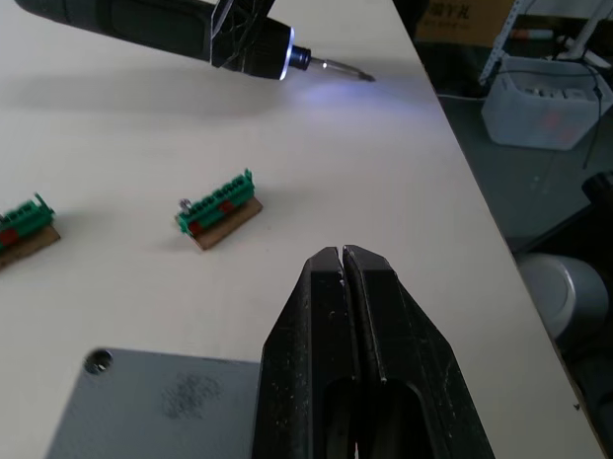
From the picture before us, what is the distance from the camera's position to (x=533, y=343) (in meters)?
0.192

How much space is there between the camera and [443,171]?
26.1cm

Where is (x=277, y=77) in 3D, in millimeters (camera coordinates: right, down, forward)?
(-20, -104, 264)

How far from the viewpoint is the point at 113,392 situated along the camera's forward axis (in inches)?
4.39

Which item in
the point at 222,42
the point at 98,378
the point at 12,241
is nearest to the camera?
the point at 98,378

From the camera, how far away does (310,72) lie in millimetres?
310

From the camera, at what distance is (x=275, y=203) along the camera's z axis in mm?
233

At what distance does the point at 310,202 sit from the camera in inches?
9.25

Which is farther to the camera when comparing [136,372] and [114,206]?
[114,206]

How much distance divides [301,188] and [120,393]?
15.7 cm

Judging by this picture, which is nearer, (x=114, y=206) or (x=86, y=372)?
(x=86, y=372)

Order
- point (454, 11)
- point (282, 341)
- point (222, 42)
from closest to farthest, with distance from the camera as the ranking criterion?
1. point (282, 341)
2. point (222, 42)
3. point (454, 11)

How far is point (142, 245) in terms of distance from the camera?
8.23 inches

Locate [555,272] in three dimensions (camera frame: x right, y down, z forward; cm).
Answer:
(24.1, 4.2, 37.3)

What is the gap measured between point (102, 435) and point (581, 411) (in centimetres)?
19.5

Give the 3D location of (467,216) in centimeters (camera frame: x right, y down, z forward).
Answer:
(9.9, -0.8, 23.9)

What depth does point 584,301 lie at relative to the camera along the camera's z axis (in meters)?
0.344

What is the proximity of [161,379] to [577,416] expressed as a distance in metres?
0.179

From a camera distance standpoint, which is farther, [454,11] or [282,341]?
[454,11]

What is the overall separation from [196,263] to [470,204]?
17.0 cm

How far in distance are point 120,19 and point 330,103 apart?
0.146m

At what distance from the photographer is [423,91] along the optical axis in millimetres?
310

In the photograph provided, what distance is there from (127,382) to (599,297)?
15.39 inches
